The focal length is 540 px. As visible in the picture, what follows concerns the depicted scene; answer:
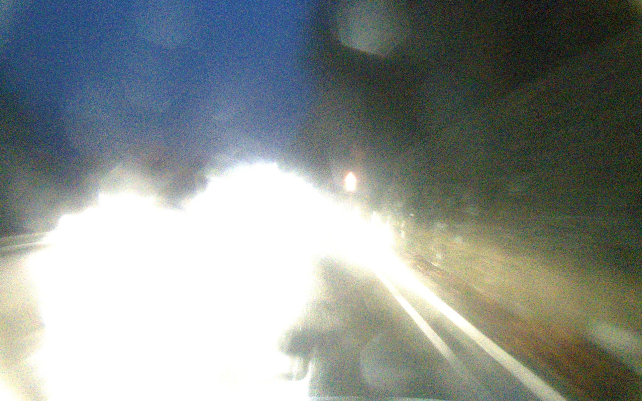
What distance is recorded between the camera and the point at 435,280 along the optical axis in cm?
933

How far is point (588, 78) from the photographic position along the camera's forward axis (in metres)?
5.69

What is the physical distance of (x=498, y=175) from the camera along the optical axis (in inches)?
323

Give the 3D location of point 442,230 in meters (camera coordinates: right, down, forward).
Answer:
(2.42, 0.65, 11.20)

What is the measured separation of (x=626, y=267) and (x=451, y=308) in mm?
3003

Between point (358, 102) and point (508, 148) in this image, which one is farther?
point (358, 102)

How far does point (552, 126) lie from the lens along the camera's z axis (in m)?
6.45

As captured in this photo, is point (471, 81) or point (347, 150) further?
point (347, 150)

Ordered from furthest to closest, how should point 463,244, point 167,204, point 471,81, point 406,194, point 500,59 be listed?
point 471,81
point 406,194
point 500,59
point 167,204
point 463,244

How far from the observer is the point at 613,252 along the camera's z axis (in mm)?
4857

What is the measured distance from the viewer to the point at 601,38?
216 inches

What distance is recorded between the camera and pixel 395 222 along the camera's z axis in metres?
17.3

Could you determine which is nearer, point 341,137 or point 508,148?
point 508,148

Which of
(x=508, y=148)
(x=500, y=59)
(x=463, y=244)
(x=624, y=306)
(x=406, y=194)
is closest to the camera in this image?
(x=624, y=306)

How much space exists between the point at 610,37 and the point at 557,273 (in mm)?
2377

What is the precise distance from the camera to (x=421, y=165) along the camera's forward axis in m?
14.2

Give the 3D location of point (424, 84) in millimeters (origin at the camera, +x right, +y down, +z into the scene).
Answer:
(4016, -4398, 22092)

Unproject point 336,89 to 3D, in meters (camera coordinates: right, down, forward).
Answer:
(0.59, -5.90, 31.03)

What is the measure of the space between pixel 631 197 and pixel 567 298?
4.53 feet

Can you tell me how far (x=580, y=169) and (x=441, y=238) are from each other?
18.6 feet

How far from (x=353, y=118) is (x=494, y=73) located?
2980 cm

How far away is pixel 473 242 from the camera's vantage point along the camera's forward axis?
351 inches

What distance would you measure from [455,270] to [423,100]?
1908 centimetres
